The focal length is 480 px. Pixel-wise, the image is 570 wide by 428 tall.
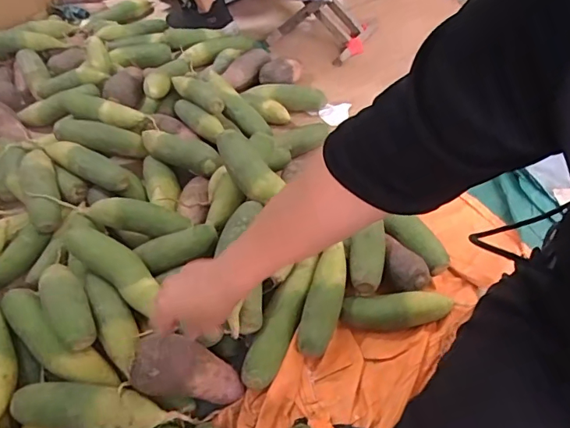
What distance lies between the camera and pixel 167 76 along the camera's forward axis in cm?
111.7

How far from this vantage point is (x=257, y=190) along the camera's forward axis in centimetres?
78.2

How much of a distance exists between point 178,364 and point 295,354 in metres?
0.180

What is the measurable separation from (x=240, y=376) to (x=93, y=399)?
194 mm

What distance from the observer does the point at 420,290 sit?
30.54 inches

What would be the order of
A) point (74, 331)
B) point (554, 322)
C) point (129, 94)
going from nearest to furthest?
1. point (554, 322)
2. point (74, 331)
3. point (129, 94)

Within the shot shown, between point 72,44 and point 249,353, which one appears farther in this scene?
point 72,44

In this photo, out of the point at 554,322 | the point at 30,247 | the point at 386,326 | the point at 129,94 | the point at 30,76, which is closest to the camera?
the point at 554,322

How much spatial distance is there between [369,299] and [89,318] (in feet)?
1.341

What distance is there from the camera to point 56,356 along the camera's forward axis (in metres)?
0.673

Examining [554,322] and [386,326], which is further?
[386,326]

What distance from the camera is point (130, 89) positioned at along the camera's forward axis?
110.0cm

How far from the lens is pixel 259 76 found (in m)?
1.203

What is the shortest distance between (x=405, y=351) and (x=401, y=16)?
3.667ft

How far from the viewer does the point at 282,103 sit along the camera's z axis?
1150 mm

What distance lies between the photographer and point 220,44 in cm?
137.5

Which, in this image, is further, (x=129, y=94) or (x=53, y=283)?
(x=129, y=94)

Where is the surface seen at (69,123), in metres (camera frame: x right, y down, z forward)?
(-0.445, -0.186, 1.015)

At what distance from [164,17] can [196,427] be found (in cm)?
130.0

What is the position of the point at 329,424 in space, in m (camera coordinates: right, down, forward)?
(0.062, 0.293, 0.665)

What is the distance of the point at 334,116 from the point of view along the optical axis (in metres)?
1.162

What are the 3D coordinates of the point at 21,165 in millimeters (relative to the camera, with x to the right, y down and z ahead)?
(-518, -95, 974)

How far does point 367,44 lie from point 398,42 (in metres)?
0.097
